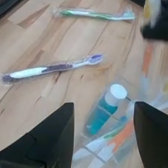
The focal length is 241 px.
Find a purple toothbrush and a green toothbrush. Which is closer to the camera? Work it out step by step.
Purple toothbrush: pixel (52, 68), depth ≈ 40.6 cm
Green toothbrush: pixel (95, 13), depth ≈ 55.1 cm
Compare the depths: 40.6 < 55.1
Closer to the camera: purple toothbrush
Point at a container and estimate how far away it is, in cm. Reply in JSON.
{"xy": [105, 113], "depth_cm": 31.2}
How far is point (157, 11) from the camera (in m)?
0.298
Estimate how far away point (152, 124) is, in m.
0.084
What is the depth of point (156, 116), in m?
0.088
